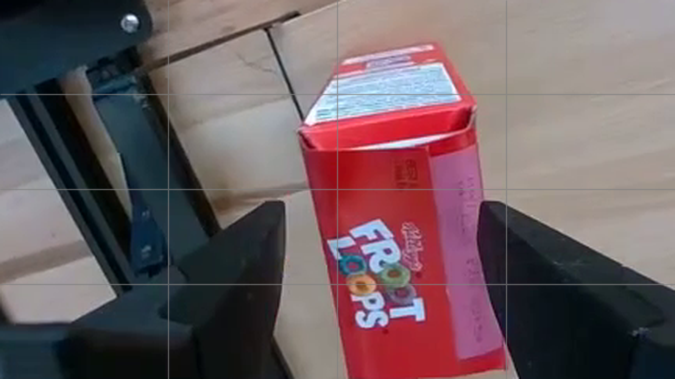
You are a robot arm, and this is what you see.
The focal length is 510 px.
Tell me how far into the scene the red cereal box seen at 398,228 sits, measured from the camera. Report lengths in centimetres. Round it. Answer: Approximately 11 cm.
